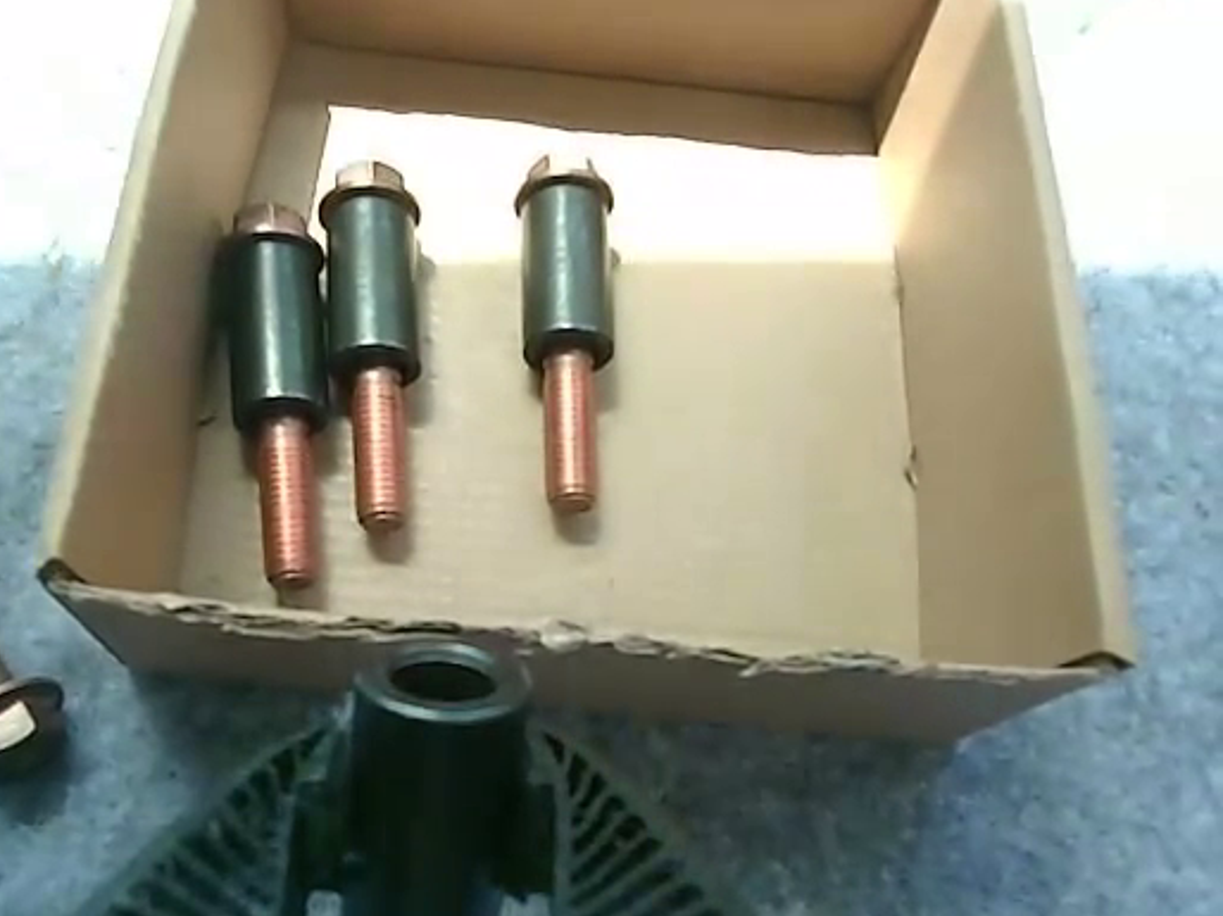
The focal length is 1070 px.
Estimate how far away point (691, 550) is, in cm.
20.8
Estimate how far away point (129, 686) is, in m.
0.190
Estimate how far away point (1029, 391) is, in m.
0.179
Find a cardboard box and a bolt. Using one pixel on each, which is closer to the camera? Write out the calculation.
Cardboard box: at (850, 536), depth ~ 21.2 cm
Bolt: at (3, 729), depth ~ 17.3 cm
Depths: 17.3 < 21.2
Answer: bolt
